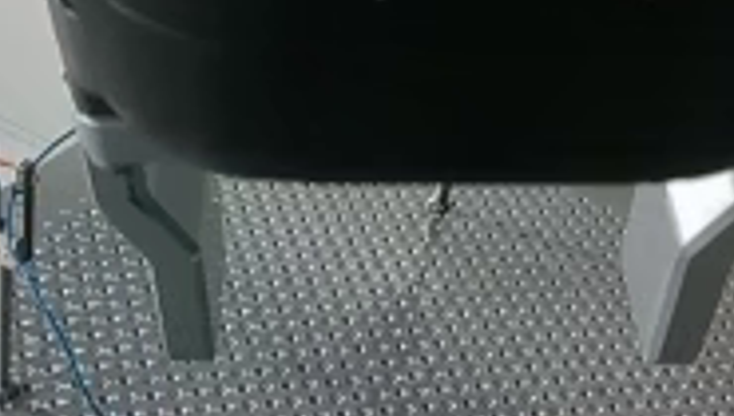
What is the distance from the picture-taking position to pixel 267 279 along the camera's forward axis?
82.1 centimetres

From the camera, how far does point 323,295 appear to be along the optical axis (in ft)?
2.678

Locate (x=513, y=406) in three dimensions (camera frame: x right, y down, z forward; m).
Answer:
(0.093, 0.126, 0.765)

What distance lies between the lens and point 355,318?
0.805 metres

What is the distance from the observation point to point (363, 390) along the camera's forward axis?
2.462ft

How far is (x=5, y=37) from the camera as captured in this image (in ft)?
6.342

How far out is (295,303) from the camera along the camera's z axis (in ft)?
2.643

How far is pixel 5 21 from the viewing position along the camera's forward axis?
191.6 cm

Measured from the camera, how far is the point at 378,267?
33.68 inches

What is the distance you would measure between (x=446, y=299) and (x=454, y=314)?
0.016 metres

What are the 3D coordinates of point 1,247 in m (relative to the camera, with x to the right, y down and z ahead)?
(-0.188, 0.020, 0.616)

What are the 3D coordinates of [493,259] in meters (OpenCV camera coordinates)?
(0.093, 0.038, 0.888)

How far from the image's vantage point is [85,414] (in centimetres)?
69.0
